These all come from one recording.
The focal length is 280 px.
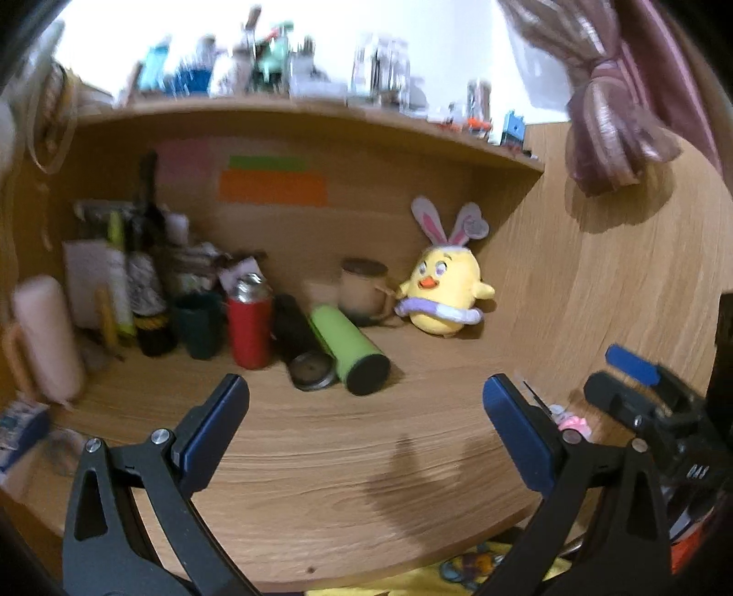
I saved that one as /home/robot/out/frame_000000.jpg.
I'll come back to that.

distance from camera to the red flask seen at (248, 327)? 13.4 in
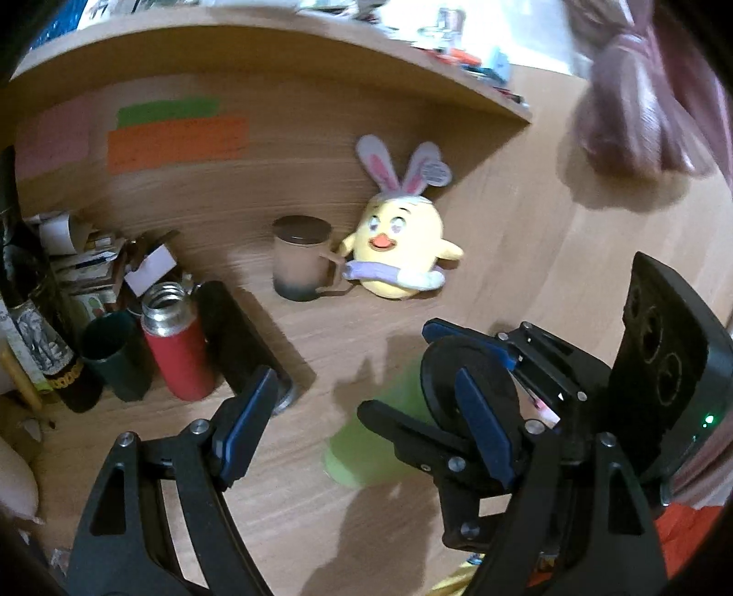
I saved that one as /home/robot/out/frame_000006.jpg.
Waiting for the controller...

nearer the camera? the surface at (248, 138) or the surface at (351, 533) The surface at (351, 533)
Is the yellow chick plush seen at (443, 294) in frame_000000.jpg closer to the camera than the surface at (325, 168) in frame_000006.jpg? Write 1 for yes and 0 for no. 0
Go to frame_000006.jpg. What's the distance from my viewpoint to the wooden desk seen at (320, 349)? 14.6 in
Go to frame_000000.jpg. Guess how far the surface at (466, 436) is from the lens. 11.8 in
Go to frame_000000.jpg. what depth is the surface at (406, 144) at 16.2 in
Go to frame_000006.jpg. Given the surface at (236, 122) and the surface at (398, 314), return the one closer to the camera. The surface at (236, 122)
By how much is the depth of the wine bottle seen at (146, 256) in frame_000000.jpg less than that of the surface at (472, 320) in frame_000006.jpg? 7.4 in
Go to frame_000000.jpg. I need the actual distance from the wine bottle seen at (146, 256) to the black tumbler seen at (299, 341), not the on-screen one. 9.5 in
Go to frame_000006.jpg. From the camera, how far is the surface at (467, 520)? 2.8 in
